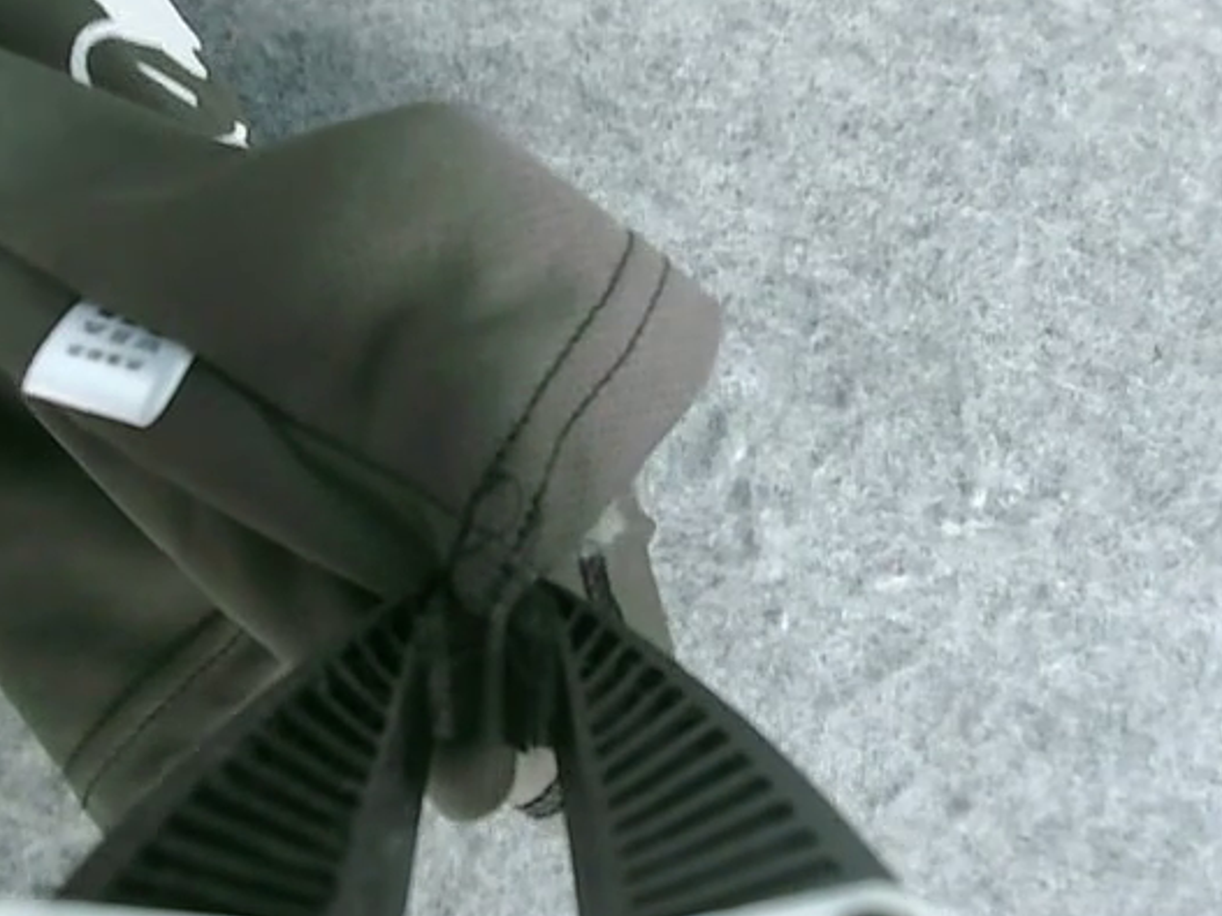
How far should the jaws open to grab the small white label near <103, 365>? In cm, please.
1.3 cm
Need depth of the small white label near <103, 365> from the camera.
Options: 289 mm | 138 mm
138 mm
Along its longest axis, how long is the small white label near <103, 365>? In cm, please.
1.9 cm
